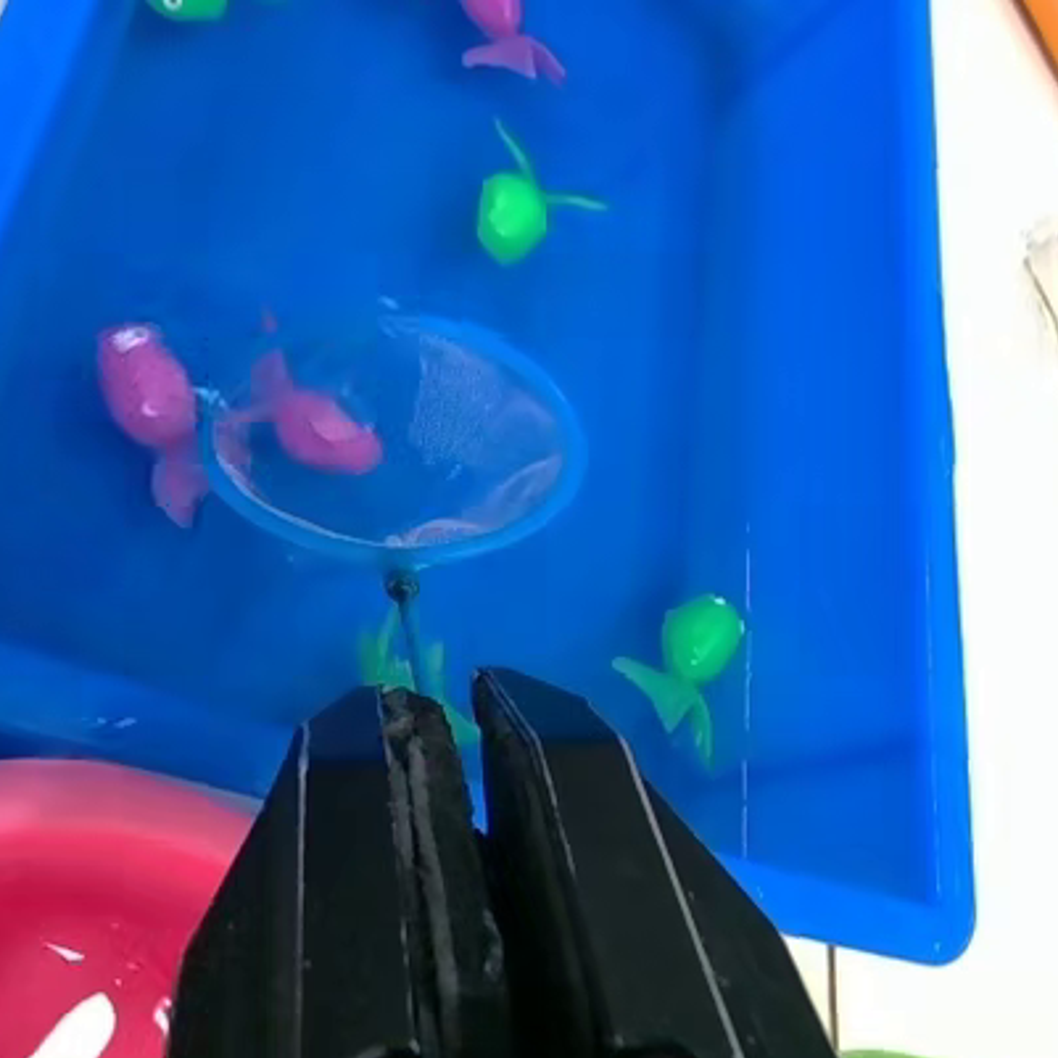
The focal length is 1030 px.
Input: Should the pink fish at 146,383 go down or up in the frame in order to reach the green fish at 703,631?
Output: Down
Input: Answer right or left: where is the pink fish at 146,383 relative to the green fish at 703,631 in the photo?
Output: Left
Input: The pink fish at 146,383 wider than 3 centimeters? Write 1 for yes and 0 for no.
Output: 0
